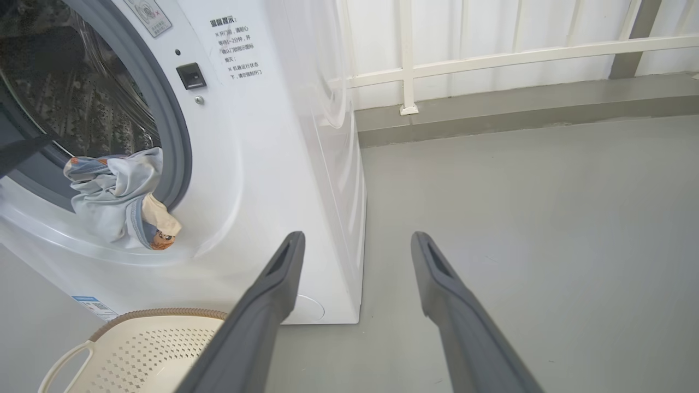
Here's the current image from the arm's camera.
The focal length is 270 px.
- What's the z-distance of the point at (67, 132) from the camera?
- 47.8 cm
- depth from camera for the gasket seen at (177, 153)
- 29.1 cm
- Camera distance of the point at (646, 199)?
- 57.1 cm
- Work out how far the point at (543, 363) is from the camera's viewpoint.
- 38.5 cm
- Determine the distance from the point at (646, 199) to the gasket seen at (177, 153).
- 90.2 cm
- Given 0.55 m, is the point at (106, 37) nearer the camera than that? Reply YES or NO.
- YES
